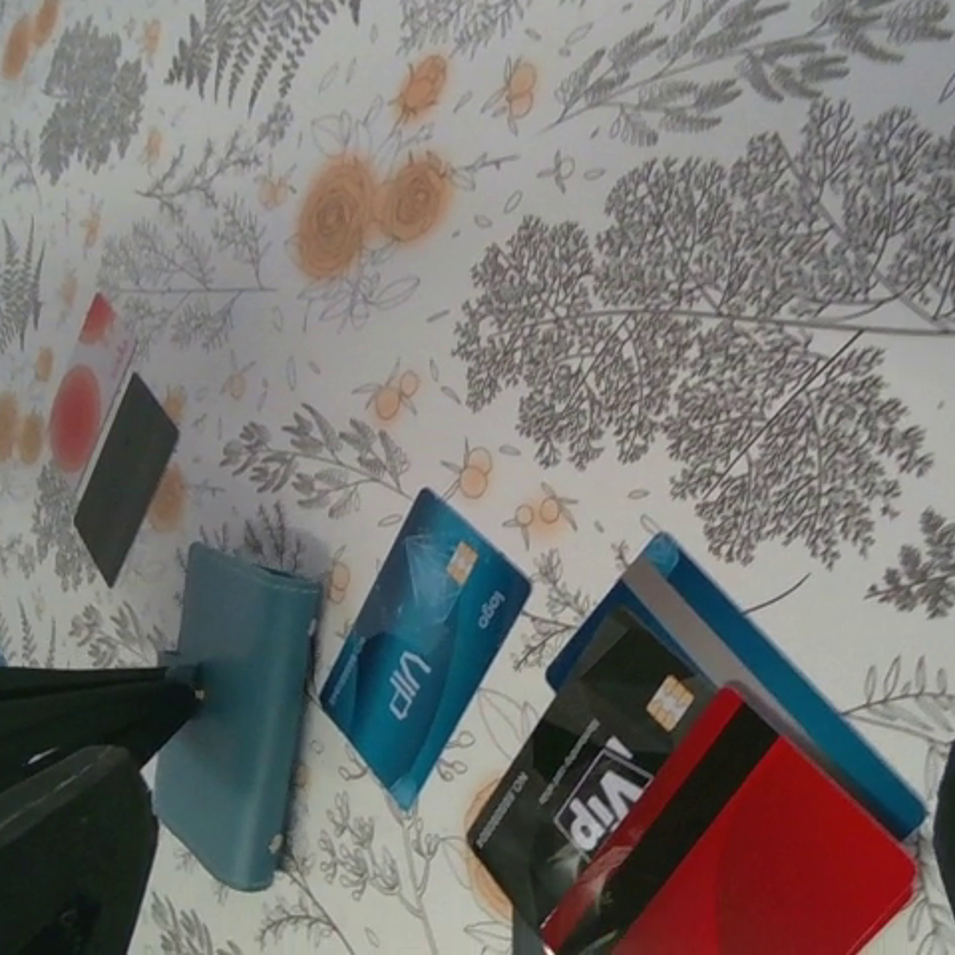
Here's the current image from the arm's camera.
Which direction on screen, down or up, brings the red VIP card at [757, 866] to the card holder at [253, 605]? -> up
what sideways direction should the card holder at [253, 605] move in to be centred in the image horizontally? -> right
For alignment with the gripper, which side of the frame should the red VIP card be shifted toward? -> left
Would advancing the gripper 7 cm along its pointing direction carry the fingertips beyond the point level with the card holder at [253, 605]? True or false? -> False
